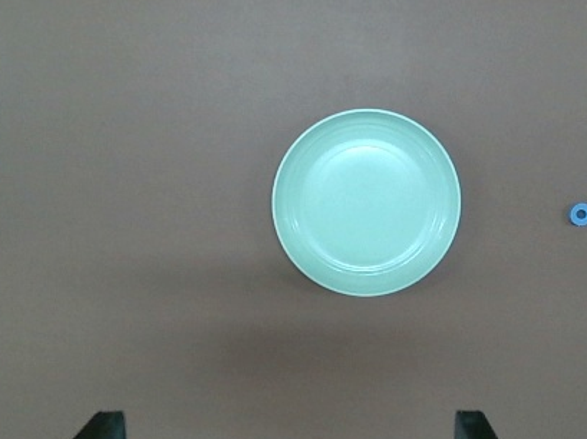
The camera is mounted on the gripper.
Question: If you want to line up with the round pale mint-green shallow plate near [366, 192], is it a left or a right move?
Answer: Right.

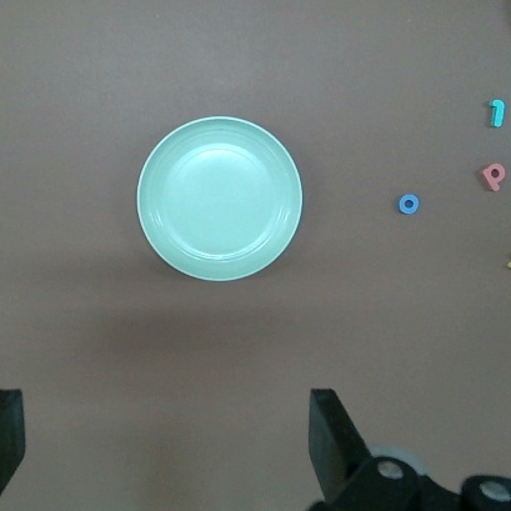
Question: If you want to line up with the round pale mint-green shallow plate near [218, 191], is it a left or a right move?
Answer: Right.

